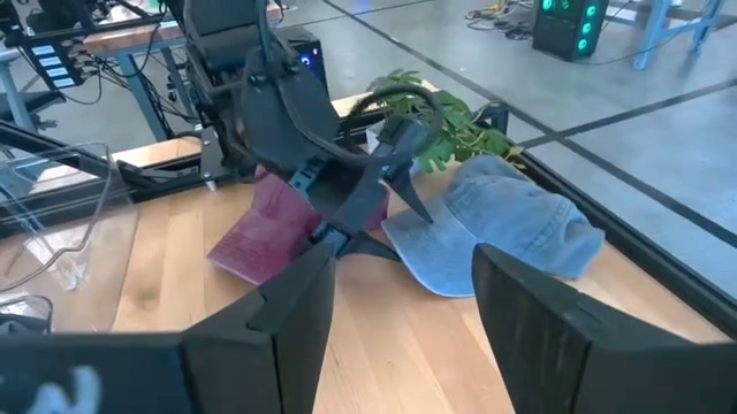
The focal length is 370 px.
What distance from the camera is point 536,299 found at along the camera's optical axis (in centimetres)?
7.3

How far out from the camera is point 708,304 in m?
0.328

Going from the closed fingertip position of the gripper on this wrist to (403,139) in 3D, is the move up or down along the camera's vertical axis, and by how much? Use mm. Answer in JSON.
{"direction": "up", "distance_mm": 80}

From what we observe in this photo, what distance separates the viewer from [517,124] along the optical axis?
92.63 inches

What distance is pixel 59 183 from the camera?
0.547 meters

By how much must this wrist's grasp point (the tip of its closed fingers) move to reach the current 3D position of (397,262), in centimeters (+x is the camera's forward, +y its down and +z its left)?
(30.4, 4.2, -2.0)

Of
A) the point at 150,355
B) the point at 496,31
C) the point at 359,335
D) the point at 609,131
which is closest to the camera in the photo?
the point at 150,355

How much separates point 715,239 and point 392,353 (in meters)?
1.826

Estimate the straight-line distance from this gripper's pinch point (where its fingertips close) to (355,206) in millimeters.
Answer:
195

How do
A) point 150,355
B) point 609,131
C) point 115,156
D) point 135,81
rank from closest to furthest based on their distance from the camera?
point 150,355 → point 115,156 → point 135,81 → point 609,131

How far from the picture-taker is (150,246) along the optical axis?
470mm

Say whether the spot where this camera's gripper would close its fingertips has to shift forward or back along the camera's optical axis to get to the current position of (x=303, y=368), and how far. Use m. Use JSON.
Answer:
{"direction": "back", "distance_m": 0.024}

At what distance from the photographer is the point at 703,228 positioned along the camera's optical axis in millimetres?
1566

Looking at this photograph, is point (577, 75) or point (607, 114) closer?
point (607, 114)

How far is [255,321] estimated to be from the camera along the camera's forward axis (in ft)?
0.208

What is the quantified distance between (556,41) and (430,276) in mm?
3416

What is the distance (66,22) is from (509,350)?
2.052 metres

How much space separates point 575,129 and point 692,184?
665 mm

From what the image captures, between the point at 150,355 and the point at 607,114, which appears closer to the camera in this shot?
the point at 150,355

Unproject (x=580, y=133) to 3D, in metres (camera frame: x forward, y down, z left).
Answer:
(2.215, -0.443, -1.258)

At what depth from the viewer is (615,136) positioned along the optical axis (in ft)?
7.087

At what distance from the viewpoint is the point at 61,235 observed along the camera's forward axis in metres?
0.504

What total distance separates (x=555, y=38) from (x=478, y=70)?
73.7 centimetres

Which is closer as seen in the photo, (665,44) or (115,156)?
(115,156)

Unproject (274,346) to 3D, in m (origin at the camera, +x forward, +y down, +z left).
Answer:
(0.063, 0.024, 0.016)

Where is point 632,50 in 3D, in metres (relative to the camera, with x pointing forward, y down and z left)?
(3.098, -1.328, -2.203)

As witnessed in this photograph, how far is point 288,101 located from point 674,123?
2.741 m
